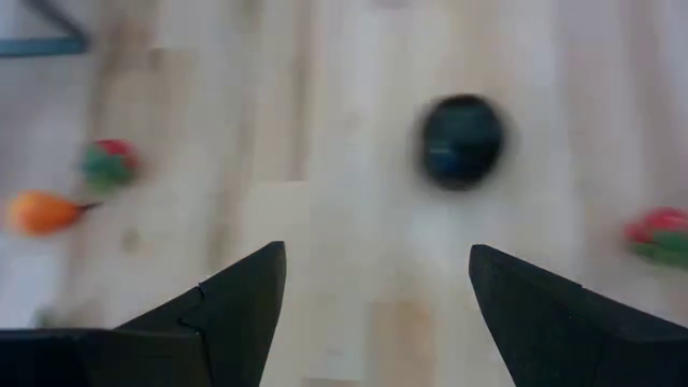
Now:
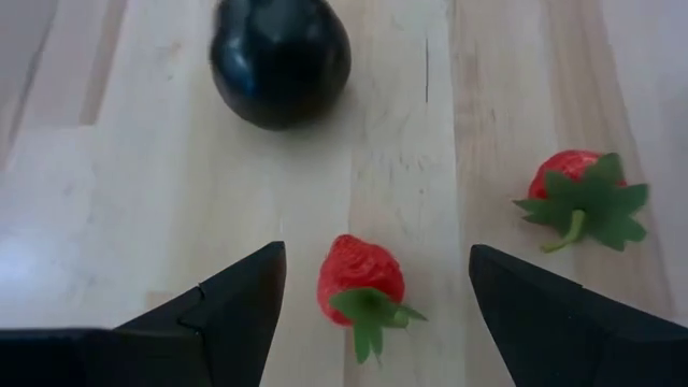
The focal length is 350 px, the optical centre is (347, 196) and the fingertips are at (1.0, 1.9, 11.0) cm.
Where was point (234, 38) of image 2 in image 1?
[443, 138]
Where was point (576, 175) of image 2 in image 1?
[670, 229]
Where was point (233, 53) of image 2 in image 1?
[442, 147]
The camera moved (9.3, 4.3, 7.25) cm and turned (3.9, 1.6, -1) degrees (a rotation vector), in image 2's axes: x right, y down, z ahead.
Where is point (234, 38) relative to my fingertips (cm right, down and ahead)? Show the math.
Same point in image 1: (443, 138)
Lens distortion: small
Corrected for the turn = (443, 138) rotated by (-3.9, -1.6, 1) degrees = (433, 164)
Disparity in x = 433 - 234 = 199 px
Pixels from centre = 433 - 347 = 86 px
Depth = (focal length × move right - pixels from centre × move ahead) / disparity = (350 × 9.3 - 86 × 7.25) / 199 = (3255 - 623.5) / 199 = 2631.5 / 199 = 13.2 cm
Right of the camera = (x - centre x) × depth / focal length = (234 - 347) × 13.2 / 350 = -4.3 cm
Down from the camera = (y - centre y) × depth / focal length = (38 - 196) × 13.2 / 350 = -6.0 cm
Offset = (right, down, depth) - fingertips = (-4.3, -6.0, 13.2) - (1.0, 1.9, 11.0) = (-5.3, -7.9, 2.2) cm
If I closed now, would that point be between the fingertips? no
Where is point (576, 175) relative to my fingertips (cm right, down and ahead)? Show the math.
Same point in image 1: (670, 229)
Lens distortion: small
Corrected for the turn = (670, 229) rotated by (-3.9, -1.6, 1) degrees = (654, 258)
Disparity in y = 258 - 175 = 83 px
Pixels from centre = 258 - 196 = 62 px
Depth = (focal length × move down - pixels from centre × move ahead) / disparity = (350 × 4.3 - 62 × 7.25) / 83 = (1505 - 449.5) / 83 = 1055.5 / 83 = 12.7 cm
Right of the camera = (x - centre x) × depth / focal length = (576 - 347) × 12.7 / 350 = 8.3 cm
Down from the camera = (y - centre y) × depth / focal length = (175 - 196) × 12.7 / 350 = -0.8 cm
Offset = (right, down, depth) - fingertips = (8.3, -0.8, 12.7) - (1.0, 1.9, 11.0) = (7.3, -2.7, 1.7) cm
If I closed now, would that point be between the fingertips? no
